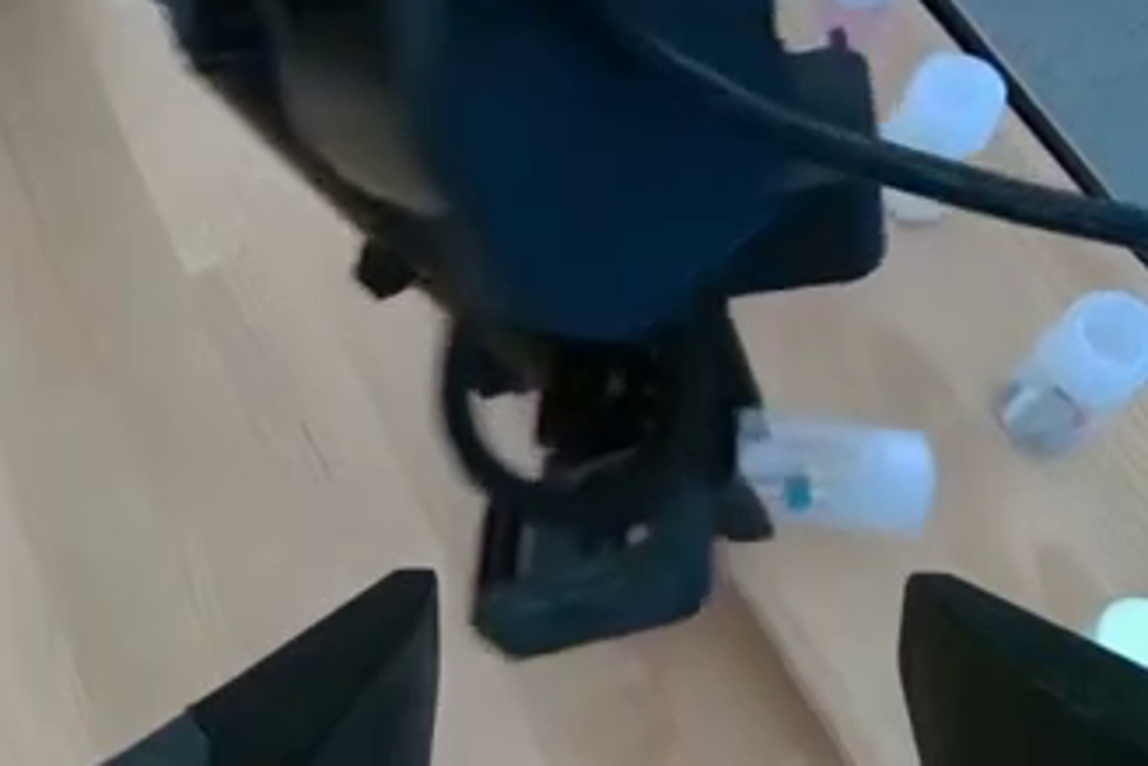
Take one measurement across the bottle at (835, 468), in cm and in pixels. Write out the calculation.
True size ≈ 3.2 cm
Edges: (828, 525), (841, 421)
Size in the image = sqrt((841 - 828)^2 + (525 - 421)^2) = 105 px
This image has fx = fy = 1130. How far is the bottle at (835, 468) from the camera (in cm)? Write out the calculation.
Depth = focal length * true size / size in the image = 1130 * 3.2 / 105 = 34.4 cm
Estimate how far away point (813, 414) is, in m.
0.401
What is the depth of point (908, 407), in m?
0.401
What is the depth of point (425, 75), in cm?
14.7
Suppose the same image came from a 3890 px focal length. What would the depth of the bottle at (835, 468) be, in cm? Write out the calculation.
Depth = focal length * true size / size in the image = 3890 * 3.2 / 105 = 118.6 cm
